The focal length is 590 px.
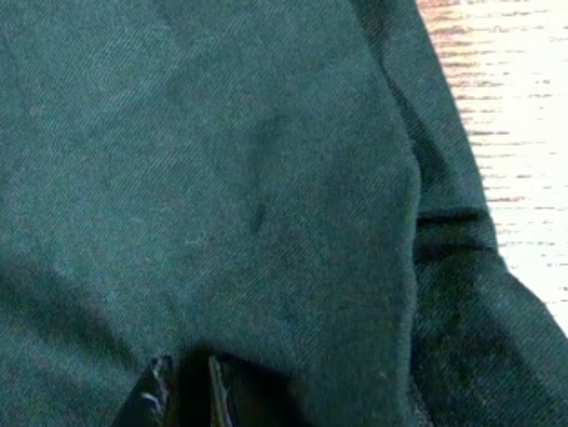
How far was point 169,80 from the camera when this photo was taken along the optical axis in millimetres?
102

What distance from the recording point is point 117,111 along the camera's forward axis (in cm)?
10.2

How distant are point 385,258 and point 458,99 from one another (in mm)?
31

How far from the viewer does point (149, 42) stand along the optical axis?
101 millimetres

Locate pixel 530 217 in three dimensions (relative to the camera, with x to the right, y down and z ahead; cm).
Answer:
(4.3, 0.0, 11.0)

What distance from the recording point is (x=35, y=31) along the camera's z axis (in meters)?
0.100

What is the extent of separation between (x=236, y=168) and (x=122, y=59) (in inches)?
1.11

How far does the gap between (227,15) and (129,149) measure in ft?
0.097

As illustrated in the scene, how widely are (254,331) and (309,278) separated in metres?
0.014

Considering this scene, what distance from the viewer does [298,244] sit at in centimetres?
10.7

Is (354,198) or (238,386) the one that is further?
(354,198)

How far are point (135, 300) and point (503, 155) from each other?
7.1 cm

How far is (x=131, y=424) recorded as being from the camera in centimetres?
6.9

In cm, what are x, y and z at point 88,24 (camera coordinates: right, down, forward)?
(-3.5, -3.4, 10.0)

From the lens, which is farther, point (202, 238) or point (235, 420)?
point (202, 238)

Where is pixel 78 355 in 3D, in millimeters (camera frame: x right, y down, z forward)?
(-39, 27, 109)

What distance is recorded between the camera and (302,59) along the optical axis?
10.1 centimetres

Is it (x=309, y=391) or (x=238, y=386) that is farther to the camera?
(x=309, y=391)

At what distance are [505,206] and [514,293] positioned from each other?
0.015 metres

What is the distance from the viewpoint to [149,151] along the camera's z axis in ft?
0.341

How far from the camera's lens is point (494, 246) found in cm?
11.0
